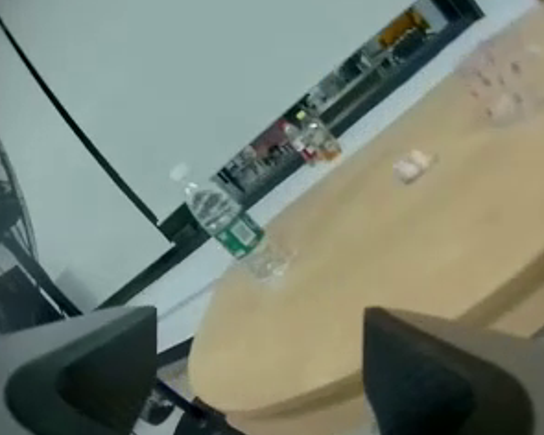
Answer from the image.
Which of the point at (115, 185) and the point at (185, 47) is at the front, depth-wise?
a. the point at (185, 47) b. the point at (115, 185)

a. the point at (185, 47)

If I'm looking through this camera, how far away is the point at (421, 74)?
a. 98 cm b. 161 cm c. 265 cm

a. 98 cm

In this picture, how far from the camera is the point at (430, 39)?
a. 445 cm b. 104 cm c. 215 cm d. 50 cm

b. 104 cm

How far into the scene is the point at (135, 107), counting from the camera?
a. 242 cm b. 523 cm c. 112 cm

c. 112 cm

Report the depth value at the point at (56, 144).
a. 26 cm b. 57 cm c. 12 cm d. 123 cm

d. 123 cm

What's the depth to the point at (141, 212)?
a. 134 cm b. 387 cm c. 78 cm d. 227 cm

a. 134 cm

